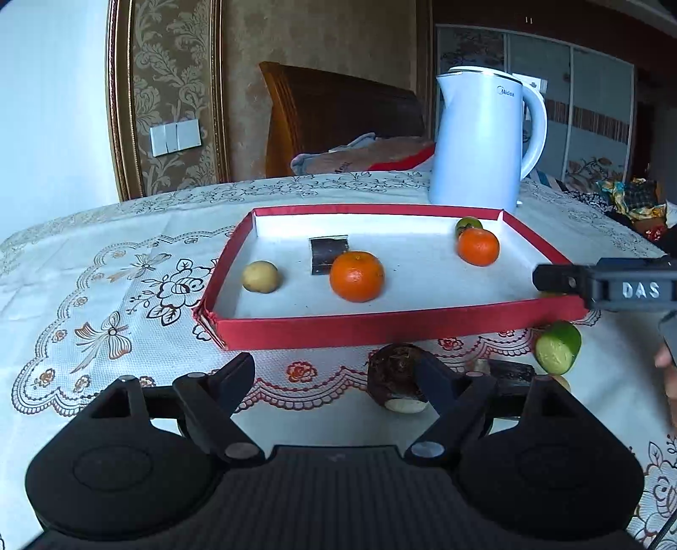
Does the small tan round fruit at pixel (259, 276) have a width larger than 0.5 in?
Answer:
Yes.
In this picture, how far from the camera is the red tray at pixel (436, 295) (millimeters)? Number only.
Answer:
258
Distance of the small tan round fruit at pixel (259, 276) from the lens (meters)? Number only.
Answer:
0.244
